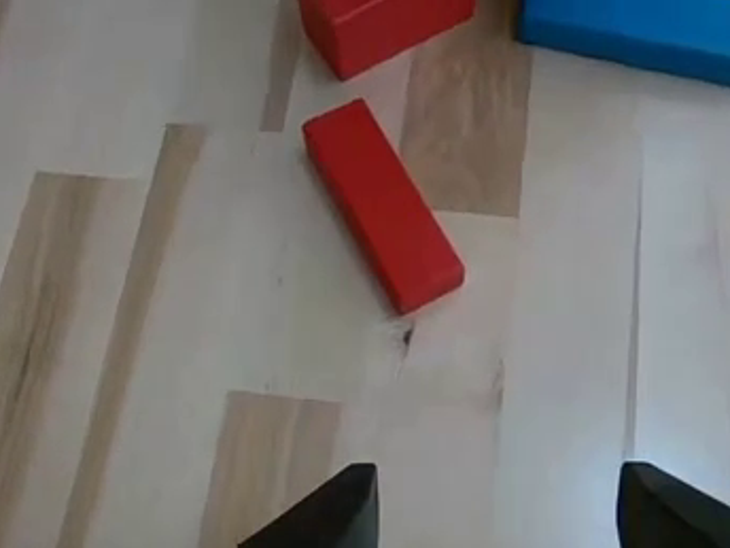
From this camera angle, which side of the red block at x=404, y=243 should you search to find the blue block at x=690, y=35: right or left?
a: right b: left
a
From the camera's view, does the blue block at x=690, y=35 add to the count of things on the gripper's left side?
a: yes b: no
b
